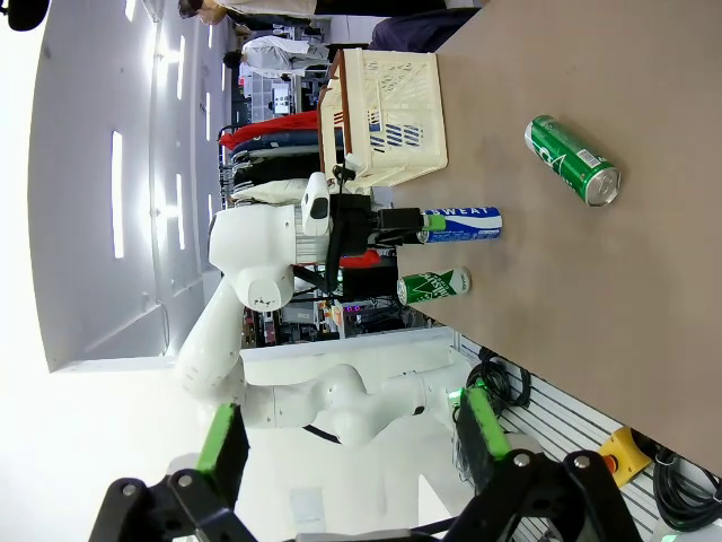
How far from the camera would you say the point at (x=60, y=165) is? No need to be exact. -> Around 199 cm
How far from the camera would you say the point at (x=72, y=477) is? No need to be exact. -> Around 178 cm
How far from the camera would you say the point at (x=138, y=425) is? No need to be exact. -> Around 185 cm
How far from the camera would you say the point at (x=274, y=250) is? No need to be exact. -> Around 55 cm
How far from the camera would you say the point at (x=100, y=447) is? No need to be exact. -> Around 181 cm
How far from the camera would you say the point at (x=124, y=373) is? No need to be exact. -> Around 183 cm
